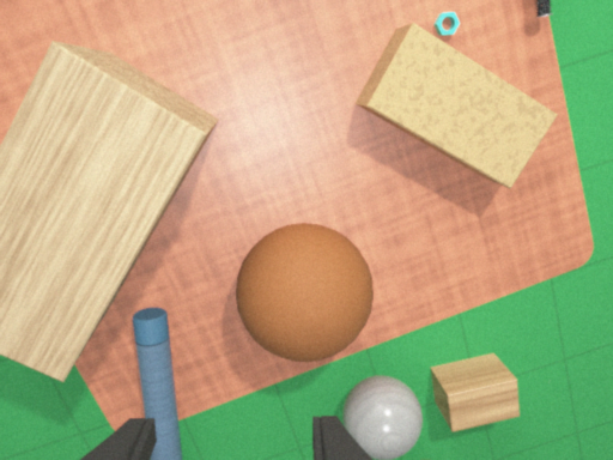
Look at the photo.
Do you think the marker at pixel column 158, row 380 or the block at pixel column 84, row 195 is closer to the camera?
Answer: block
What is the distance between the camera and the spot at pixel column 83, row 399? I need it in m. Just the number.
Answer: 0.278
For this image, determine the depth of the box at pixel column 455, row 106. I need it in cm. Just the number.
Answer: 22.4
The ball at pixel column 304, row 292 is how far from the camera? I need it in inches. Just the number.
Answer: 8.1
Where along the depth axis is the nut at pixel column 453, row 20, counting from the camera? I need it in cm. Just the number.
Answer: 23.8
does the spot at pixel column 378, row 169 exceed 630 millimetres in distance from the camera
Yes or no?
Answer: No.
